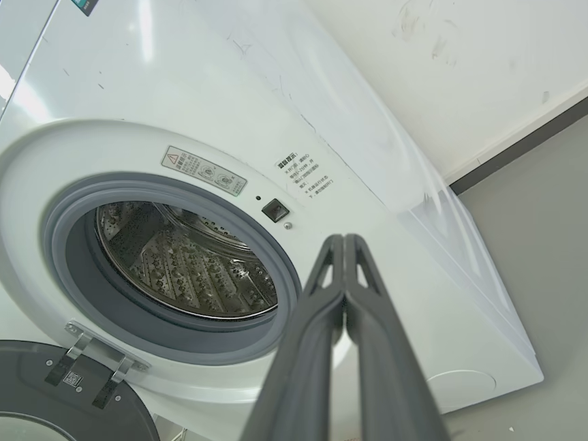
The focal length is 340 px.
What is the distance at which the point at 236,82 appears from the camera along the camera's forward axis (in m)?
0.280

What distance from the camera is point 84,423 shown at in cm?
51.7

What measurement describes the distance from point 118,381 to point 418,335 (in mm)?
474

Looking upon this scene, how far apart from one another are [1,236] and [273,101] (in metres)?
0.418

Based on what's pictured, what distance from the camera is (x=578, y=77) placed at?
701 millimetres

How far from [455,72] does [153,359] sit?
34.57 inches

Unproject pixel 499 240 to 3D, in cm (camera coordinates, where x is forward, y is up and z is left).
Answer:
(71.3, -4.6, -47.0)

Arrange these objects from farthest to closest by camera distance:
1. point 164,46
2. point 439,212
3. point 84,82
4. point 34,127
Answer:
point 439,212, point 34,127, point 84,82, point 164,46

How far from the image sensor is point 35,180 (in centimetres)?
40.3

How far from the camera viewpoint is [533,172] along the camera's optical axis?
764mm

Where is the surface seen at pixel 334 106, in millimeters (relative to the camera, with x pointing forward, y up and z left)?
(385, 131, -46)

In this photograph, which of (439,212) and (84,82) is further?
(439,212)

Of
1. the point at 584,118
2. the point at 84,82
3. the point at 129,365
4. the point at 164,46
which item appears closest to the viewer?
the point at 164,46

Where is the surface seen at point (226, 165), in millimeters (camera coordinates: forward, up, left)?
(348, 55, 66)

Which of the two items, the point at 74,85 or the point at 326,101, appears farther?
the point at 326,101

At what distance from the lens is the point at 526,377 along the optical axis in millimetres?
444

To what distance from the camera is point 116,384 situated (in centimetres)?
56.0

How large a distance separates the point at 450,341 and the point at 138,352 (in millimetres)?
490

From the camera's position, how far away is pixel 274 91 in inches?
11.02

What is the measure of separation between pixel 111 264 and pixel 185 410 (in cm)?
29.6

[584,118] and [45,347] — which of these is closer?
[45,347]

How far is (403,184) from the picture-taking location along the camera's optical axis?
0.435 m

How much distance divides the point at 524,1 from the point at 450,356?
759mm
